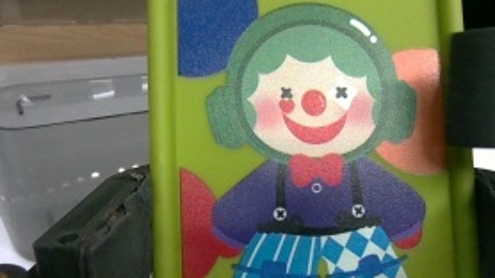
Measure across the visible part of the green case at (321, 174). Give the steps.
True size: about 6.8 cm
Edge pixels: (153, 178), (470, 172)
Size in the image = sqrt((470 - 153)^2 + (178 - 172)^2) = 317 px
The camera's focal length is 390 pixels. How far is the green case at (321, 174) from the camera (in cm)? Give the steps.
Distance = focal length * true size / size in the image = 390 * 6.8 / 317 = 8.4 cm
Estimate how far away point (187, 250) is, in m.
0.082
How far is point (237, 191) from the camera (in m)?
0.082
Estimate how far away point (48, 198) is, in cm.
17.8
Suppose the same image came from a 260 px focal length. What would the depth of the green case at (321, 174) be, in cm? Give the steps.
Distance = focal length * true size / size in the image = 260 * 6.8 / 317 = 5.6 cm
